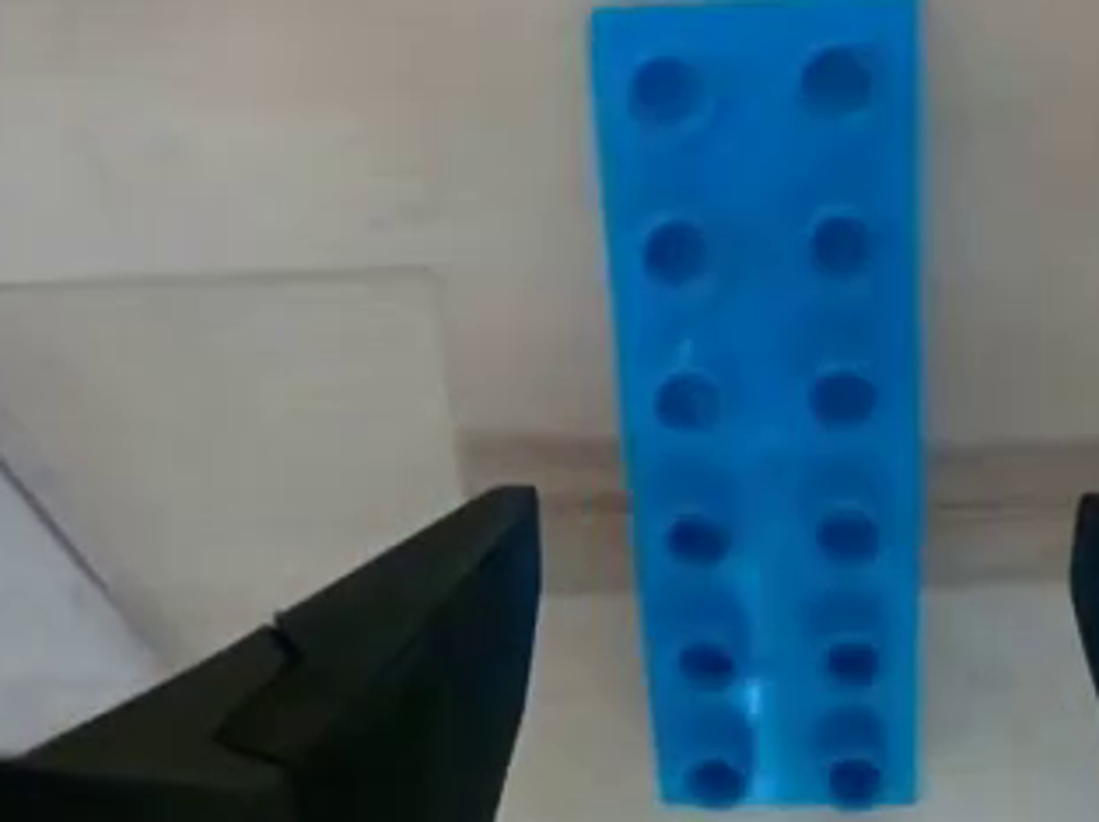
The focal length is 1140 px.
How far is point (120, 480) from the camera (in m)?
0.144
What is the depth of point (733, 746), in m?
0.134
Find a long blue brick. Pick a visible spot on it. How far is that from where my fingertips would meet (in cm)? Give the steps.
Where the fingertips would meet: at (817, 537), depth ≈ 10.9 cm
Long blue brick: at (757, 390), depth ≈ 11.9 cm
Ahead = object depth − fingertip depth = 11.9 − 10.9 = 1.0 cm
Right of the fingertips ≈ -0.5 cm
Down from the fingertips ≈ -1.4 cm
Straight-line distance = √(ahead² + right² + down²) = √(1.0² + (-0.5)² + (-1.4)²) = 1.8 cm
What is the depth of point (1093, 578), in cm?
10.2
